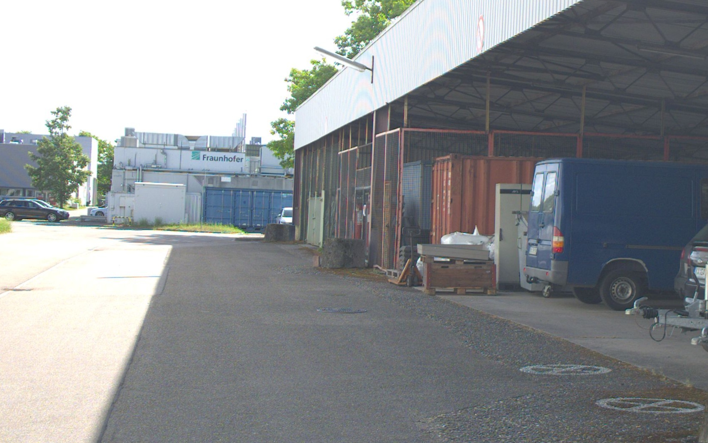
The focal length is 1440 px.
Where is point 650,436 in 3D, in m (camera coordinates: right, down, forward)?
(1.99, 1.43, 9.63)

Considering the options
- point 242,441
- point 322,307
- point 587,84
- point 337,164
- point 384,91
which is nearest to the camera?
point 242,441

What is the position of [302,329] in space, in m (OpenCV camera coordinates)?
(-0.62, 1.30, 17.59)

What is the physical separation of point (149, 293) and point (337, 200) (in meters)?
27.4

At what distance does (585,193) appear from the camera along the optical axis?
21.7 metres

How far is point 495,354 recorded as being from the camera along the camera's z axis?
15.2 meters

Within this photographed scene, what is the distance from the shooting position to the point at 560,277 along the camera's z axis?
21855 mm

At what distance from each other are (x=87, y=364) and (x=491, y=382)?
3804 millimetres

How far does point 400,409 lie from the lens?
10877mm

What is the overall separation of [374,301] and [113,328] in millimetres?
6663

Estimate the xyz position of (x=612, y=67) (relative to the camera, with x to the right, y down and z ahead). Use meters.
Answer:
(5.74, -3.40, 31.97)

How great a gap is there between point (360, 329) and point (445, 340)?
1615 mm

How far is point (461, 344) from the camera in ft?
53.2

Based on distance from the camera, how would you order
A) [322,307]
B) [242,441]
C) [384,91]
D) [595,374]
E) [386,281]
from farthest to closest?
1. [384,91]
2. [386,281]
3. [322,307]
4. [595,374]
5. [242,441]

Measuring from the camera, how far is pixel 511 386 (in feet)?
40.6

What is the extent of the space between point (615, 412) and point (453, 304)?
38.8 ft

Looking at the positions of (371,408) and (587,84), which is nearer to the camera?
(371,408)

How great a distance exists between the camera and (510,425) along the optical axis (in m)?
10.1

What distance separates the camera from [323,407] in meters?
11.0

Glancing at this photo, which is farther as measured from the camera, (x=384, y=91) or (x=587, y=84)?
(x=587, y=84)

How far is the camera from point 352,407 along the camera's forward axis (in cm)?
1091

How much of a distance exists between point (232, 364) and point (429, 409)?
3.30 metres
